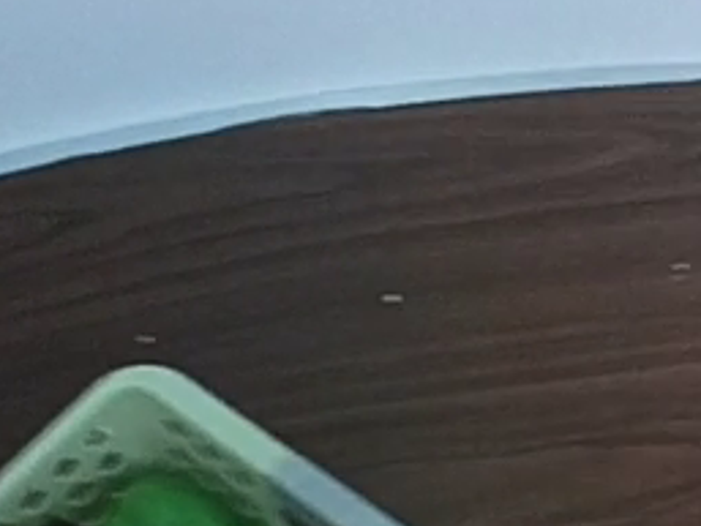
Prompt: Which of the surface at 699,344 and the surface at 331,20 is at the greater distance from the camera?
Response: The surface at 331,20.

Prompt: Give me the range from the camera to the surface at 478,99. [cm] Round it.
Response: About 51 cm.

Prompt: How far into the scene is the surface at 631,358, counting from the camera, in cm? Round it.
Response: About 39 cm.

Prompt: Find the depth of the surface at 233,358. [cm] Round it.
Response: About 39 cm.

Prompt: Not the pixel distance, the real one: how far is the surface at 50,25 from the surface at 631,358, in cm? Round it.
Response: About 33 cm.

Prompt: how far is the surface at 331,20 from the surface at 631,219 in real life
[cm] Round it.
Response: About 19 cm.

